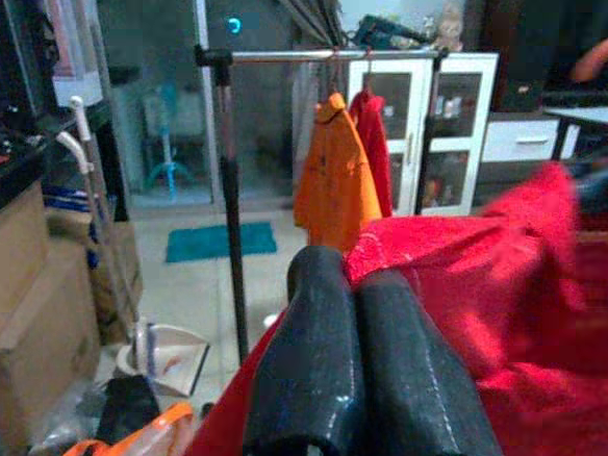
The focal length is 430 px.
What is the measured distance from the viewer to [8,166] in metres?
0.813

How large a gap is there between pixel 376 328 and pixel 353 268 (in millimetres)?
21

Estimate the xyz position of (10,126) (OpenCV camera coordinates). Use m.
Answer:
(-0.655, -0.227, 0.954)

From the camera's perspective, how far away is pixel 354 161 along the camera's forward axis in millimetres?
748

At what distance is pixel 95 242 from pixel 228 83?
0.699m

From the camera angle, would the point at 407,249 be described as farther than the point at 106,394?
No

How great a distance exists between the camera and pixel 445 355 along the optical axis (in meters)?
0.064

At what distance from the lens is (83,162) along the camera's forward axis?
950 millimetres

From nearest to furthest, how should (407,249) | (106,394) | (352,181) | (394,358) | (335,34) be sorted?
(394,358) < (407,249) < (352,181) < (106,394) < (335,34)

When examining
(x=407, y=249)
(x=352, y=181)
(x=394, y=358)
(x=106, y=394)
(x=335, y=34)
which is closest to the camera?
(x=394, y=358)

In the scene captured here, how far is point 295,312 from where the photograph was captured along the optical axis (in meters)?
0.071

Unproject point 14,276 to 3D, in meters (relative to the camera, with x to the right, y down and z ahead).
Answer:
(-0.576, 0.096, 0.848)

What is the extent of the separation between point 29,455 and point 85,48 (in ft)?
3.811

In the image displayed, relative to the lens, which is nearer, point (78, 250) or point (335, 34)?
point (78, 250)

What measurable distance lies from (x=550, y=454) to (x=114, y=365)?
4.166 feet

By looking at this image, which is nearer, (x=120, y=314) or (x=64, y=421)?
(x=64, y=421)

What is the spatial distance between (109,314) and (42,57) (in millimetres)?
691

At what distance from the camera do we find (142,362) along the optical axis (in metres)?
1.082

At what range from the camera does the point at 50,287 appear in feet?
3.031

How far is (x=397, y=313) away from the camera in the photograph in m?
0.071

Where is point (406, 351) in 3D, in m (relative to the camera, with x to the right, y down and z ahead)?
(0.016, 0.019, 0.064)

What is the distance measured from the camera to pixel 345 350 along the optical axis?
63 millimetres
